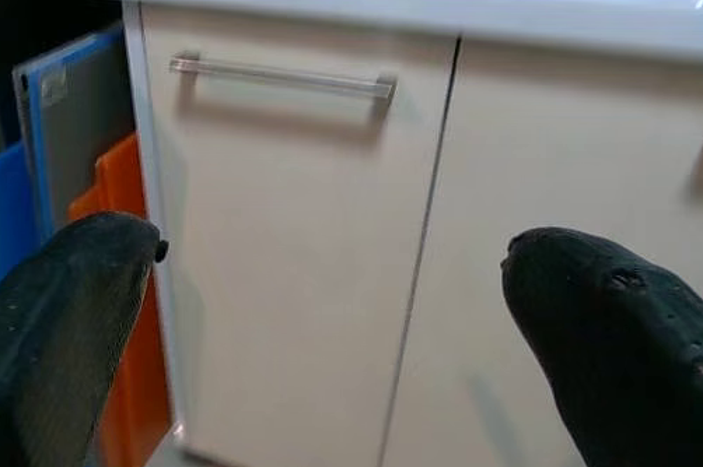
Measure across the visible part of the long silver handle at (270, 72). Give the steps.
True size ≈ 21.2 cm
Edges: (171, 60), (395, 88)
Apparent size = √((395 - 171)² + (88 - 60)²) = 226 px
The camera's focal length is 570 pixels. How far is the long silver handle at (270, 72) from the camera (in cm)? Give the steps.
Distance = focal length · true size / apparent size = 570 · 21.2 / 226 = 53.5 cm
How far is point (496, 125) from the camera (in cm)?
46.9
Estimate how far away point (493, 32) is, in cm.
42.9
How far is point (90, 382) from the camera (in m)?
0.077
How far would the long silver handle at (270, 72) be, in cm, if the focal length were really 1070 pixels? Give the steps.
Distance = focal length · true size / apparent size = 1070 · 21.2 / 226 = 100.4 cm
